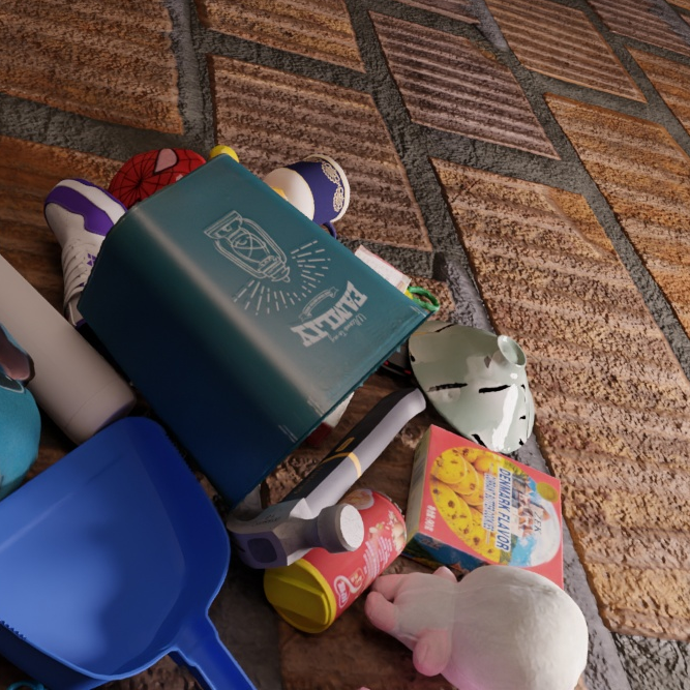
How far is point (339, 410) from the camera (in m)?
0.980
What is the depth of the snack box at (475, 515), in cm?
89.5
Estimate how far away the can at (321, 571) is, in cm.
78.5
